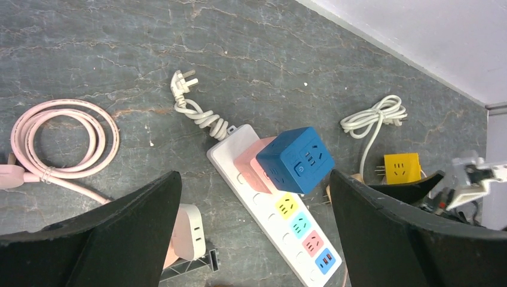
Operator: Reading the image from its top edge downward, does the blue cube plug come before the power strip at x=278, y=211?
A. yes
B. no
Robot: A.
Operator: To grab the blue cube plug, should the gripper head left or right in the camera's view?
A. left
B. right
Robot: B.
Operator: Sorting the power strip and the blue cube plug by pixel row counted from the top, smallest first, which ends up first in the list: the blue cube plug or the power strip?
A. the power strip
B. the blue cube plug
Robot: B.
